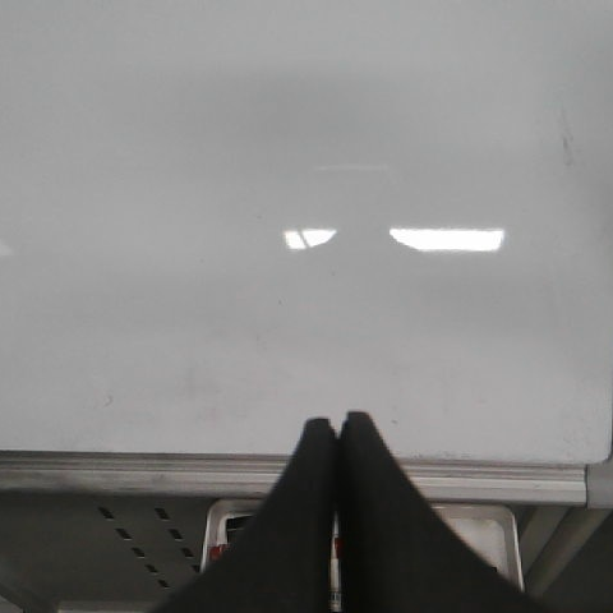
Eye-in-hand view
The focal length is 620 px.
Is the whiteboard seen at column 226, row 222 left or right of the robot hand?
Left, that's it.
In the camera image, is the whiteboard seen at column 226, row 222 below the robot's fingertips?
No.
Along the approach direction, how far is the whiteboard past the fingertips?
I'd say 0.161 m.
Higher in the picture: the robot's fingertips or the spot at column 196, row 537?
In the picture, the robot's fingertips appear higher than the spot at column 196, row 537.
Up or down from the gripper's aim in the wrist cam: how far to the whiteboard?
Moving 0.006 m up aligns it.
